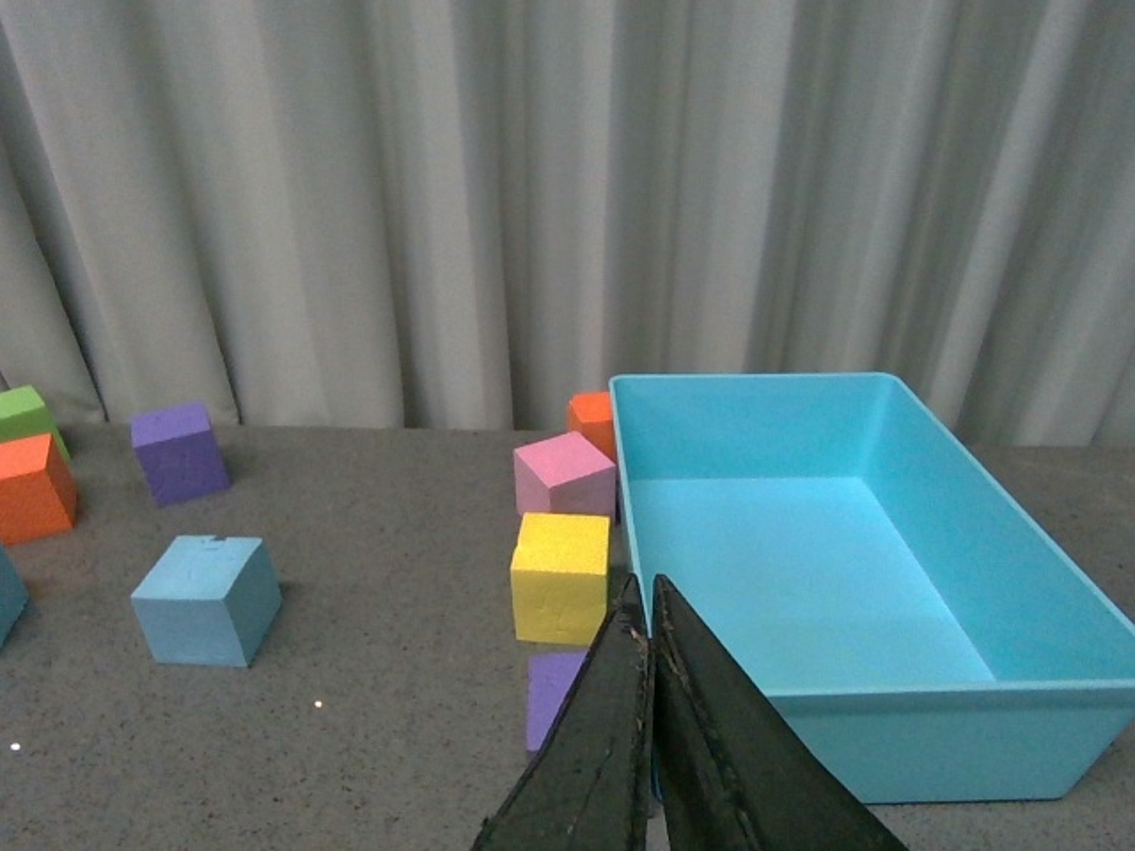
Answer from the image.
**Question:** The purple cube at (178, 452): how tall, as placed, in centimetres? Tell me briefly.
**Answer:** The purple cube at (178, 452) stands 6.3 centimeters high.

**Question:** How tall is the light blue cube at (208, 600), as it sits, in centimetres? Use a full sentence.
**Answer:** As it sits, the light blue cube at (208, 600) is 6.2 centimeters tall.

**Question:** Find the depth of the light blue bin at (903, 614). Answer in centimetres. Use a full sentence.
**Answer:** The distance from the camera to the light blue bin at (903, 614) comes out to 48.4 centimeters.

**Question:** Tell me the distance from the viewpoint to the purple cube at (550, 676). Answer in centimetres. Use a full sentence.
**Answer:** In camera coordinates, the purple cube at (550, 676) has a depth of 36.8 centimeters.

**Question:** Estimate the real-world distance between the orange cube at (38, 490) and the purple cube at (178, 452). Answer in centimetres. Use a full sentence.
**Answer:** The orange cube at (38, 490) and the purple cube at (178, 452) sit about 10.3 centimeters from each other.

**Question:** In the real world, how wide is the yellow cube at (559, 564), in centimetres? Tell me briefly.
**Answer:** The yellow cube at (559, 564) is roughly 6.0 centimeters across.

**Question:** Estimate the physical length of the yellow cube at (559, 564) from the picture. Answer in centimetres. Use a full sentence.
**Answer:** In the real world, the longest dimension of the yellow cube at (559, 564) is about 8.4 centimeters.

